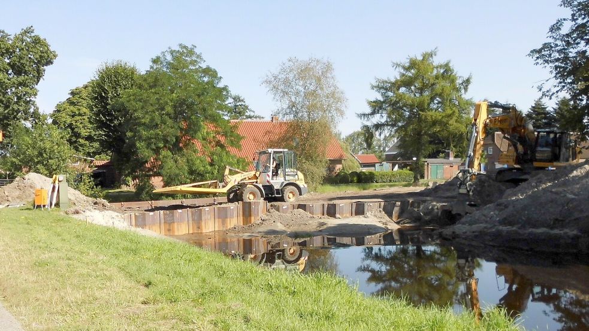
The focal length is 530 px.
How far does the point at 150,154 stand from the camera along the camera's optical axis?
89.7ft

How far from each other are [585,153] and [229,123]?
36.6m

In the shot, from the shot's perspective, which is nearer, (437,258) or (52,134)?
(437,258)

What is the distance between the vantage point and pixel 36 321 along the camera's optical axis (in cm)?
545

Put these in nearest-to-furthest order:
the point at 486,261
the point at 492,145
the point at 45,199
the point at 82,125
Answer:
1. the point at 486,261
2. the point at 45,199
3. the point at 82,125
4. the point at 492,145

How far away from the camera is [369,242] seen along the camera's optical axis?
1747 cm

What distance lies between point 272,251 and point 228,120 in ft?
53.2

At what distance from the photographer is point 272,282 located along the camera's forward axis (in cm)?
736

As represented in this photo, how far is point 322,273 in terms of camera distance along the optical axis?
9031mm

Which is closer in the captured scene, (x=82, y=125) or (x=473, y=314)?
(x=473, y=314)

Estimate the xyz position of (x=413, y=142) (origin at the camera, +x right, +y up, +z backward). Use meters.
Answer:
(9.63, 1.89, -42.72)

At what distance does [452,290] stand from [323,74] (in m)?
25.4

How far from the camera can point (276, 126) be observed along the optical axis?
36.0 meters

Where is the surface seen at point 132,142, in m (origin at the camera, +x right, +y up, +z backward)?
(-8.79, 1.23, -28.64)

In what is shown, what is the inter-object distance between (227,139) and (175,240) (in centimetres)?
1517

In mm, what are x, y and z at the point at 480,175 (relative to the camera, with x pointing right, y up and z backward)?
(7744, -425, -22062)

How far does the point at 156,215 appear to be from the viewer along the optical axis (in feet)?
63.4

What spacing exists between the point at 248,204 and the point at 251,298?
14833 millimetres

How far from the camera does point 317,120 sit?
34.0m

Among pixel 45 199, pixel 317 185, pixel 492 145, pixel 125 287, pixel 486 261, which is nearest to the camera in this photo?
pixel 125 287

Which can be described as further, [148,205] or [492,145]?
[492,145]

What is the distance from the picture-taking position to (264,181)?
23.1 meters

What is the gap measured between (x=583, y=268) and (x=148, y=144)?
21.2m
